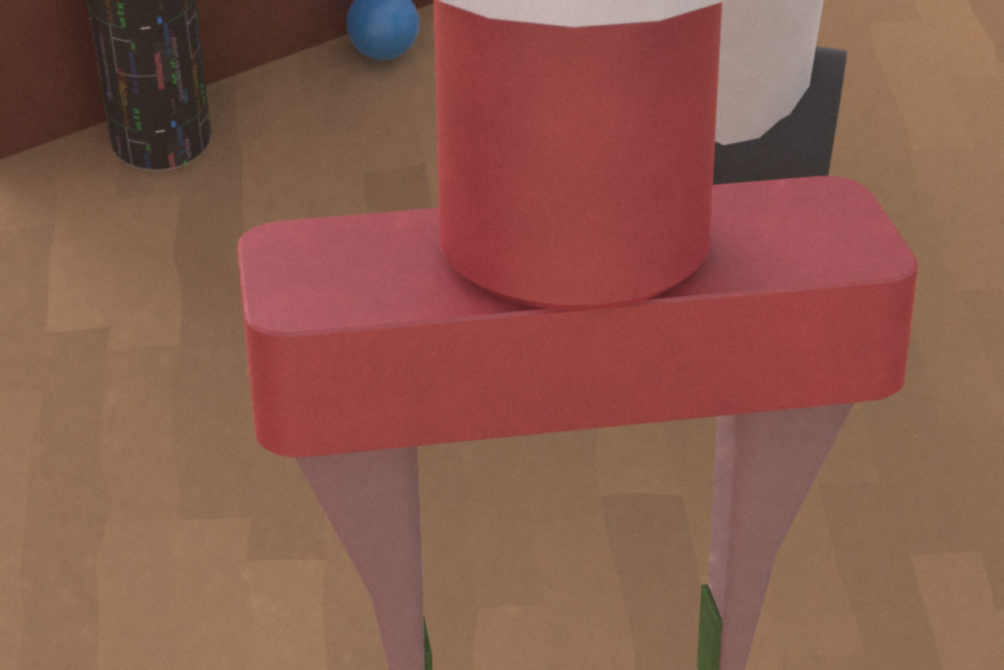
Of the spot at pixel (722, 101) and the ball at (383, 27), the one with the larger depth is the ball at (383, 27).
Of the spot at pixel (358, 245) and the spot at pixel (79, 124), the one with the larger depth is the spot at pixel (79, 124).
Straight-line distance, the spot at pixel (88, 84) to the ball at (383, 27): 16 centimeters.
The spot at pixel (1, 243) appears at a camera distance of 103 centimeters.
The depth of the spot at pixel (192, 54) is 102 centimeters.
